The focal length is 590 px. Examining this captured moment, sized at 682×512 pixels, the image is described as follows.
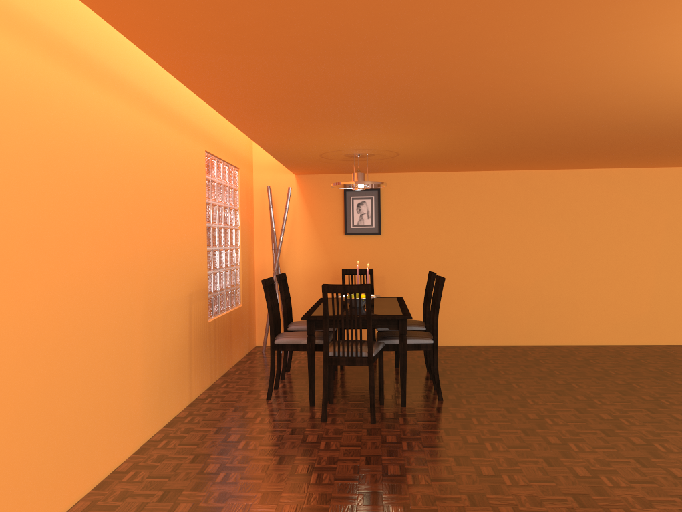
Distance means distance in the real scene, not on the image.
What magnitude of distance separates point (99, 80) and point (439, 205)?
381 cm

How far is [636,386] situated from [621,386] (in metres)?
0.10

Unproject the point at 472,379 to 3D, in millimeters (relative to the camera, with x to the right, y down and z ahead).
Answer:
(985, 923, 4436)

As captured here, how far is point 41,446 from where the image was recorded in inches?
84.9

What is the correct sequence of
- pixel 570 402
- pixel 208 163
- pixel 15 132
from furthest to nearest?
pixel 208 163 > pixel 570 402 > pixel 15 132

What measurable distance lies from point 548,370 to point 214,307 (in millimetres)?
2667

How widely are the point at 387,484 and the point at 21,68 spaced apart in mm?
2146

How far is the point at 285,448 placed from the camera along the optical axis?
301 cm

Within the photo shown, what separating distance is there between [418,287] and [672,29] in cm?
410

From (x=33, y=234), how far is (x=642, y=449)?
114 inches

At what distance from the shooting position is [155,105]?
3314 mm

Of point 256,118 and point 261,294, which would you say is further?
point 261,294

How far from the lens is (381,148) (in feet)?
14.1

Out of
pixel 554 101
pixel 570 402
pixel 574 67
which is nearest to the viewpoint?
pixel 574 67

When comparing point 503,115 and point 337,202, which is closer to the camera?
point 503,115

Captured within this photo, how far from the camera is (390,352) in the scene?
18.2 ft

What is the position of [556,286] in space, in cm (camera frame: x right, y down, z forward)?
(211, 30, 579)

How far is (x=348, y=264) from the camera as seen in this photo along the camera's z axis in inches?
233

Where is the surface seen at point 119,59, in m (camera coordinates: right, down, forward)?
(-1.07, -0.95, 2.85)

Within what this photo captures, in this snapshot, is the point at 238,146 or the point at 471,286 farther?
the point at 471,286

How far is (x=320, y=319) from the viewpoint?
3.70m

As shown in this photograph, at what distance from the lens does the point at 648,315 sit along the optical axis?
5748 millimetres

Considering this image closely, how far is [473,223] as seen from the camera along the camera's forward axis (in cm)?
583
